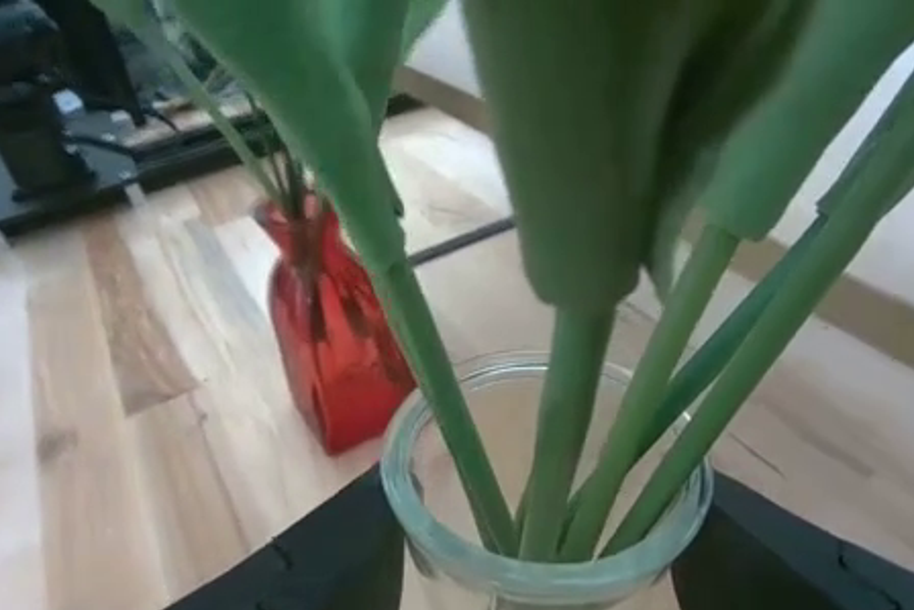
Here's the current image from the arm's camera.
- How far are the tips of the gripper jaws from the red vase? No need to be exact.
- The distance from the fingertips to the red vase is 19 cm.
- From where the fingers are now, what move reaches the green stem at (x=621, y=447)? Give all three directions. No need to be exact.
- The TCP reaches the green stem at (x=621, y=447) after a tool-frame translation of 1 cm to the right, 2 cm up and 2 cm back.
